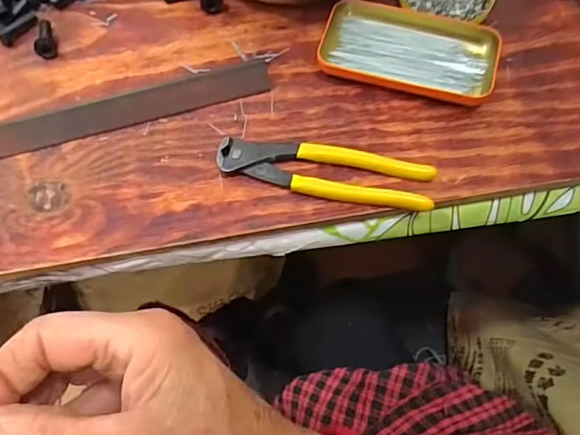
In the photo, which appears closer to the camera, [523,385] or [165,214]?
[165,214]

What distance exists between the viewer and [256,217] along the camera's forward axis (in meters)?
0.40

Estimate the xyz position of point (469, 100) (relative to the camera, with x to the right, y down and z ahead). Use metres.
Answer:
(0.149, -0.097, 0.436)

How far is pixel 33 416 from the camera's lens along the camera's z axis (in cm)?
18.7

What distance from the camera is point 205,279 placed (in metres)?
1.09

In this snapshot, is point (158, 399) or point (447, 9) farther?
point (447, 9)

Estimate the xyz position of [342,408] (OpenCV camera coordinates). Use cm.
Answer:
(5.2, 18.7, 51.6)

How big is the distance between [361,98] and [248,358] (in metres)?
0.72

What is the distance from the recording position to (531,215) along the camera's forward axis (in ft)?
1.42

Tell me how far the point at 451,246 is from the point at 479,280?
94 mm

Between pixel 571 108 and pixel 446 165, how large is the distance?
121 mm

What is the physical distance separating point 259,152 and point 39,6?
0.27 metres

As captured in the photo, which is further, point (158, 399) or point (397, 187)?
point (397, 187)

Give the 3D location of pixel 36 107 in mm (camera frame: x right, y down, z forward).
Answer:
(-214, -93, 449)

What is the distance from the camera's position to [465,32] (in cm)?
46.0

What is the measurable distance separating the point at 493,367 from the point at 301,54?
66.4 cm

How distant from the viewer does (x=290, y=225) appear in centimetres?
40.0

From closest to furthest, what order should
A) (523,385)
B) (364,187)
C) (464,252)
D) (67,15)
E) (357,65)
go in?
(364,187) < (357,65) < (67,15) < (523,385) < (464,252)

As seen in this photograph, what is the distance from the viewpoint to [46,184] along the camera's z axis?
0.42m

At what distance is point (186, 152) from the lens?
16.87 inches

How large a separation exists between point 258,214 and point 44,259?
6.40 inches

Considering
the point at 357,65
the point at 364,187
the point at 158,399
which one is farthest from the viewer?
the point at 357,65

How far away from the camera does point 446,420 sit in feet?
1.56
